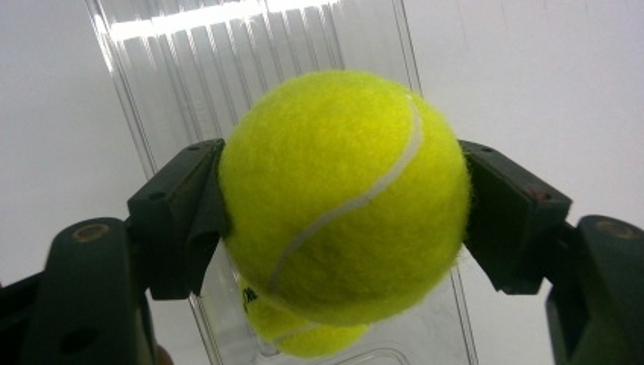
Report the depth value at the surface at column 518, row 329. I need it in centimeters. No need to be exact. About 23 centimeters.
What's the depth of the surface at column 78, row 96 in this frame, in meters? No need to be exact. Maybe 0.16 meters.
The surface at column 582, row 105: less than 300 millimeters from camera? Yes
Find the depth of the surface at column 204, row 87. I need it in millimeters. About 171 millimeters.
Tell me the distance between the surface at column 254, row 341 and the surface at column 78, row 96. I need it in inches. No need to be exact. About 6 inches, straight-line.
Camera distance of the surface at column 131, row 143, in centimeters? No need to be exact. Approximately 17 centimeters.
